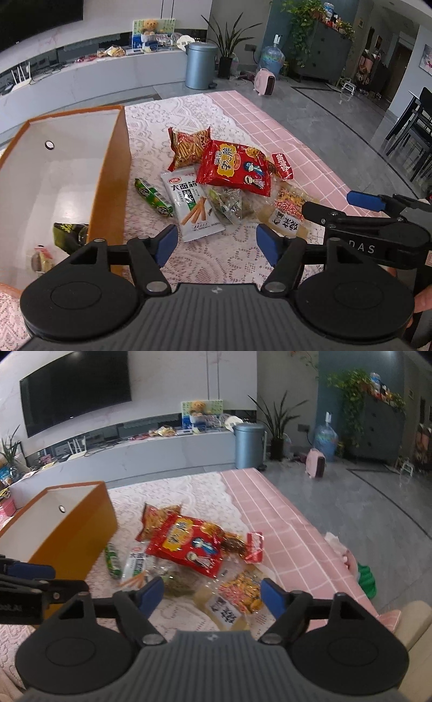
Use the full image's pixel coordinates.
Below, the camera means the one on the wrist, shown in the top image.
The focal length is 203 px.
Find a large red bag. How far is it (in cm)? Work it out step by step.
Pixel: (235, 169)
Edges: (201, 160), (270, 174)
Size in the image = sqrt((270 - 201)**2 + (174 - 160)**2) = 70 px
True size ~ 12.4 cm
Depth = focal length * true size / size in the image = 203 * 12.4 / 70 = 36.0 cm
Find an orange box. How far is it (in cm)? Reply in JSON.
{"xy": [111, 189], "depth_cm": 22.5}
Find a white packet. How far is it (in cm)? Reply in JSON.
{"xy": [193, 205], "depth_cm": 31.5}
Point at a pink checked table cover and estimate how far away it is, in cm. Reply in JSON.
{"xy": [272, 127], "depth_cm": 54.2}
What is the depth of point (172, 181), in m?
0.344
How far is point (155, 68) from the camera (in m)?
1.469
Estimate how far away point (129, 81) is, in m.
1.445
